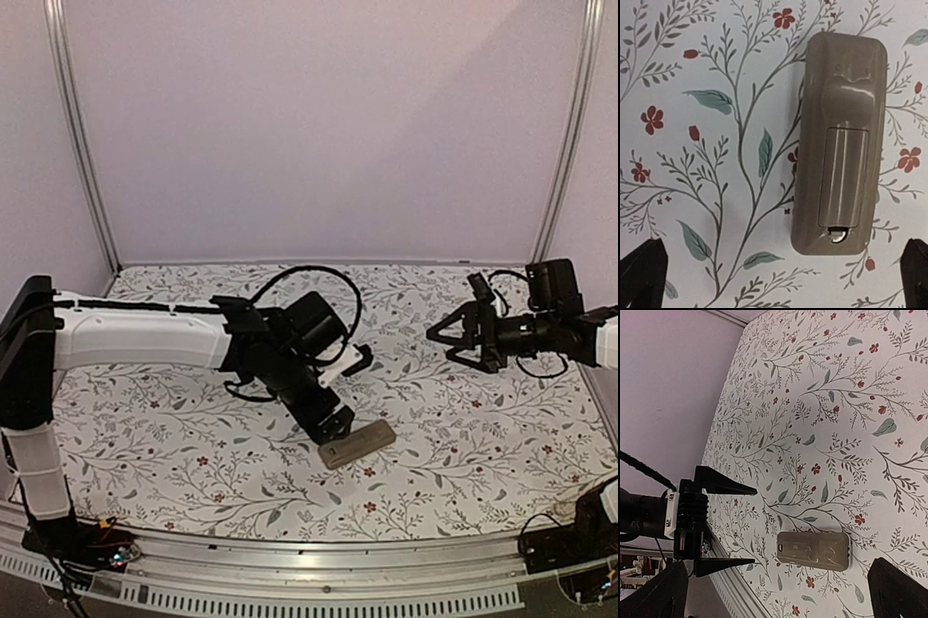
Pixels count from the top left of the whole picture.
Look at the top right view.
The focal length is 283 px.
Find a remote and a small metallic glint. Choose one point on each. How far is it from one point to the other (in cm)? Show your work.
Remote: pixel (842, 144), depth ≈ 14.8 cm
Small metallic glint: pixel (836, 233), depth ≈ 14.8 cm
Gap in the image plane ≈ 5.1 cm
Depth gap = 14.8 - 14.8 = 0.0 cm
Distance = √(gap in the image plane² + depth gap²) = √(5.1² + 0.0²) = 5.1 cm
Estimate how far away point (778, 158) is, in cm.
17.0
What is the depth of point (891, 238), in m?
0.172
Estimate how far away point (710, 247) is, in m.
0.166
